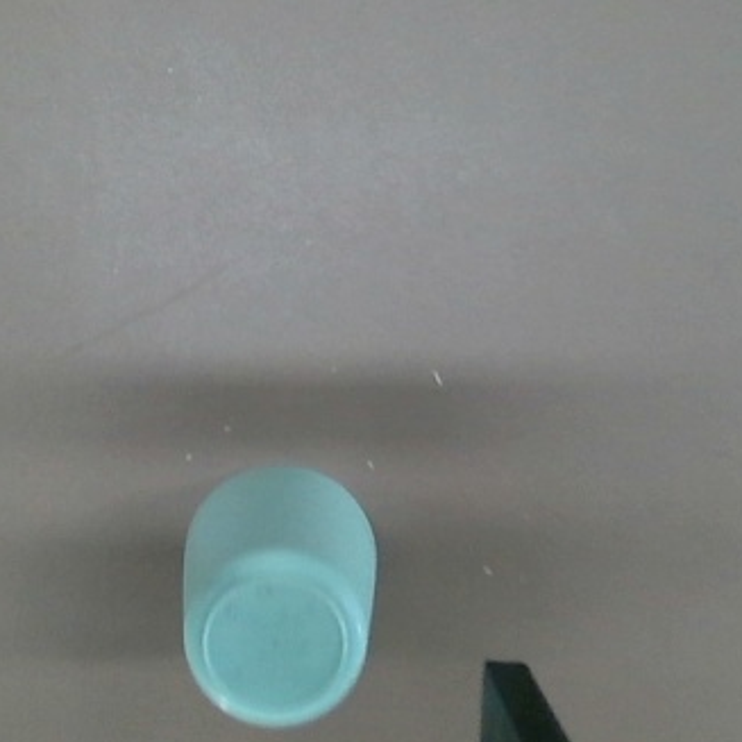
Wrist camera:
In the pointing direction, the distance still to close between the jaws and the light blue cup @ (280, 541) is 0.112 m.
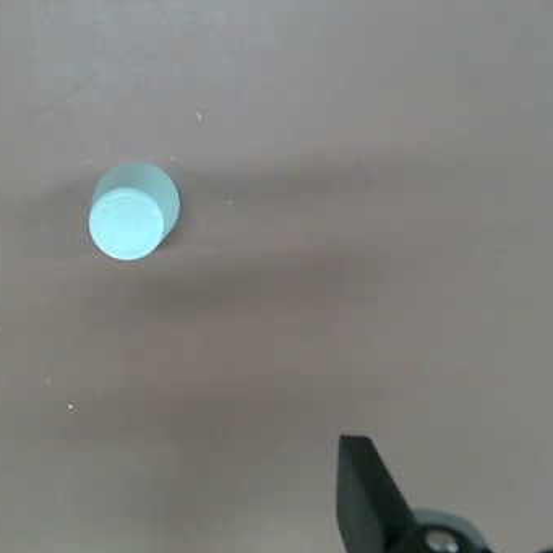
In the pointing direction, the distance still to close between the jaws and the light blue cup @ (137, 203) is 0.310 m.
